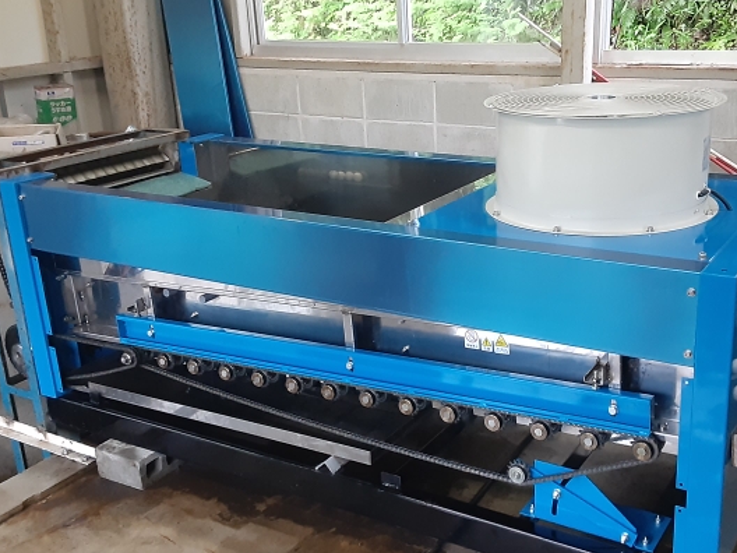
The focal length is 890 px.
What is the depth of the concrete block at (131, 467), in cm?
288.6
